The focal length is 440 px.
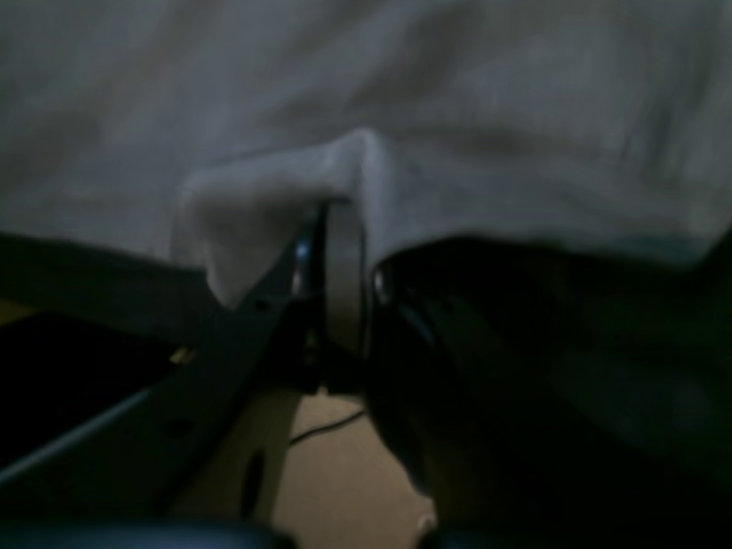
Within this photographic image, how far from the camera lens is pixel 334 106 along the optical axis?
0.156 metres

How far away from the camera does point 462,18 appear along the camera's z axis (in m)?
0.129

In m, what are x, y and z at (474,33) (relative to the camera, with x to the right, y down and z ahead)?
(0.032, -0.071, 0.130)

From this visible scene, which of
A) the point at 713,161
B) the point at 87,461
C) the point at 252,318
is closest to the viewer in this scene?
the point at 87,461

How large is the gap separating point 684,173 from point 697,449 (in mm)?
95

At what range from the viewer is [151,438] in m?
0.054

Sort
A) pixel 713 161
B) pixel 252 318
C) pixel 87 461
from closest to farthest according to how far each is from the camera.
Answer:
pixel 87 461
pixel 252 318
pixel 713 161

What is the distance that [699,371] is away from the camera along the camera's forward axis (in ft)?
0.472

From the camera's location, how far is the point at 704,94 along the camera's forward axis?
0.116 meters

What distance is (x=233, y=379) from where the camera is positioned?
0.213 ft

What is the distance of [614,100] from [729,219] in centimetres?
4.5

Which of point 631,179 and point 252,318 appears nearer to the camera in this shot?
point 252,318

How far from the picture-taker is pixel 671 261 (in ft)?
0.422

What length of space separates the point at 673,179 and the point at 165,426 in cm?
13.7

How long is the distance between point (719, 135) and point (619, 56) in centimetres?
3.3

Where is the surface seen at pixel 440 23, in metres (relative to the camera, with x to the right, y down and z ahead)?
(0.022, -0.075, 0.132)

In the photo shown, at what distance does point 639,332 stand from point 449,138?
88 millimetres

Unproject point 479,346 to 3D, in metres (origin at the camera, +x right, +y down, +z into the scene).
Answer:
(0.019, 0.012, 0.074)

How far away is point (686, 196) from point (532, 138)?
1.74 inches

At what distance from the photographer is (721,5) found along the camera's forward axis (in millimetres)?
116

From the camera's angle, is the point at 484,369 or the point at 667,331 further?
the point at 667,331

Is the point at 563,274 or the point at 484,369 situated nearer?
the point at 484,369

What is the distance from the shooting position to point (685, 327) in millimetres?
142
